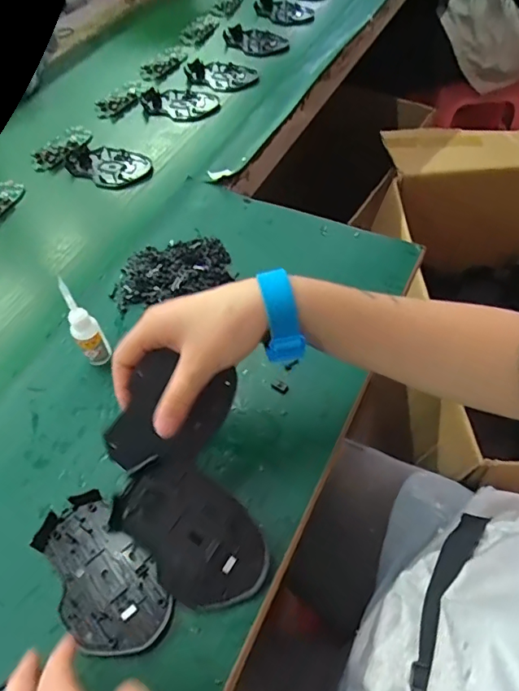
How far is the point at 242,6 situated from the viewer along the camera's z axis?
0.918m

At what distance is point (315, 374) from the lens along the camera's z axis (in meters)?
0.436

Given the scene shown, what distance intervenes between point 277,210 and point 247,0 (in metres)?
0.622

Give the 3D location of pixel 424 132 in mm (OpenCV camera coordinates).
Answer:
(297, -384, 888)

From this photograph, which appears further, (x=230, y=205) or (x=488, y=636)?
(x=230, y=205)

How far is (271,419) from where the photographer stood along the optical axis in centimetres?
42.5

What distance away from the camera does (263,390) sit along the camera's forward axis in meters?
0.437

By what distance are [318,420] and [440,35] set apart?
3.686 feet

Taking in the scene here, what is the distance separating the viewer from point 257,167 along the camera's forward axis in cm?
65.1

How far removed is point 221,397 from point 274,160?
1.414 ft

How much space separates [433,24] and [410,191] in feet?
1.828

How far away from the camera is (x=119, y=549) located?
1.188 ft

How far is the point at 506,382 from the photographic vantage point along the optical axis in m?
0.352

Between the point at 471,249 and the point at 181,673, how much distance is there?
2.831ft

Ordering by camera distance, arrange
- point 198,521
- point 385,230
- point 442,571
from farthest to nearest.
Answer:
1. point 385,230
2. point 442,571
3. point 198,521

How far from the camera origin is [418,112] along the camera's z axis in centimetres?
102.1

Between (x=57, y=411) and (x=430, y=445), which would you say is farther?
(x=430, y=445)

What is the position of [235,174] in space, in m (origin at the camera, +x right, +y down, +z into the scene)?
(-0.031, -0.219, 0.628)

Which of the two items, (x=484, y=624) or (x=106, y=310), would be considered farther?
(x=106, y=310)

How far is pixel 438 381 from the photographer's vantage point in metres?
0.362

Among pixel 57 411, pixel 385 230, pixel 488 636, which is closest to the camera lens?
pixel 488 636

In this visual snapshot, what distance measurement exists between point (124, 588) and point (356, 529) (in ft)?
0.815

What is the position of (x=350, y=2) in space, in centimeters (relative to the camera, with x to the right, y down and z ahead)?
(16.8, -63.7, 91.2)
